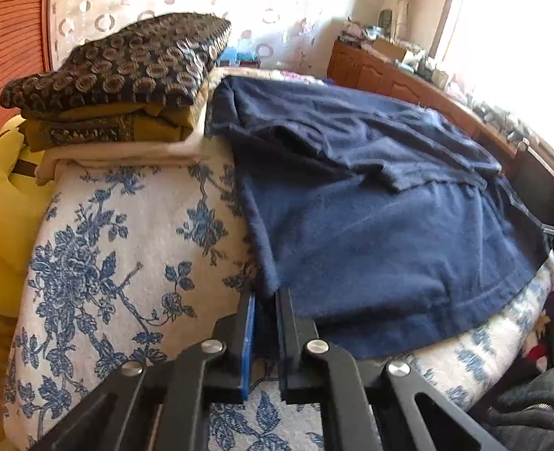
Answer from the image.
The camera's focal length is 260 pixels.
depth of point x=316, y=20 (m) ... 1.6
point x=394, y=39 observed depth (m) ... 1.6
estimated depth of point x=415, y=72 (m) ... 1.5
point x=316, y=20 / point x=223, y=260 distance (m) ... 2.3
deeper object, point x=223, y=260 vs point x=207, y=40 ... point x=207, y=40
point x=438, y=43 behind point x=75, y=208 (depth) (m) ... 1.2
